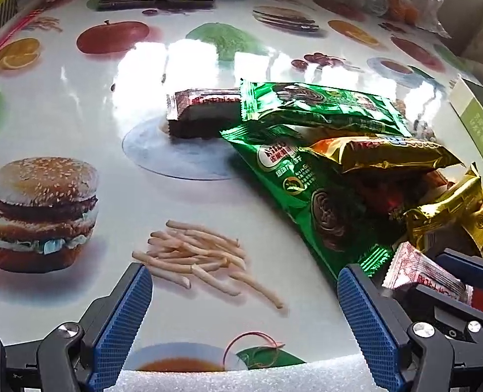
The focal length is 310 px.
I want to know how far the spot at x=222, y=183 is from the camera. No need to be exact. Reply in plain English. Measured from the camera, the spot at x=222, y=183 is 0.19 m away.
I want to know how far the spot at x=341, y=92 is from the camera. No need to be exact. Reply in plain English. Measured from the camera, the spot at x=341, y=92 is 0.22 m away.
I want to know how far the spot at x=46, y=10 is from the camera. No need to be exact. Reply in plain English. Measured from the camera, the spot at x=46, y=10 is 0.32 m away.
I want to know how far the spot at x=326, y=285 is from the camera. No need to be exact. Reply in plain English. Measured from the camera, the spot at x=326, y=285 is 0.16 m away.
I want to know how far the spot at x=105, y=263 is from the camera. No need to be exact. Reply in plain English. Measured from the camera, the spot at x=105, y=263 is 0.15 m away.
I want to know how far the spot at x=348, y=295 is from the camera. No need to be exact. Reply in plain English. Measured from the camera, the spot at x=348, y=295 is 0.10 m away.
